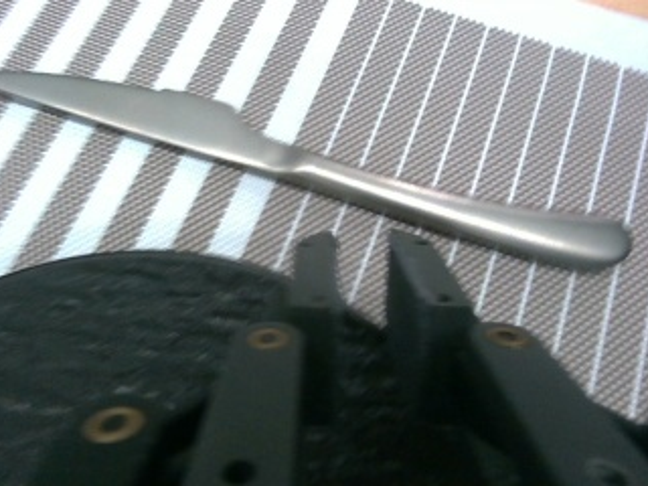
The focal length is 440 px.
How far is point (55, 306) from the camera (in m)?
0.117
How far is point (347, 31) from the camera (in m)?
0.166
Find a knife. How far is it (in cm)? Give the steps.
Pixel: (296, 167)
Opposite edges: (3, 70), (624, 257)
Apparent size = sqrt((624 - 3)**2 + (257 - 70)**2) = 649 px
Actual size ~ 22.1 cm
Depth = focal length * actual size / apparent size = 440 * 22.1 / 649 = 15.0 cm
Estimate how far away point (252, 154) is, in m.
0.149
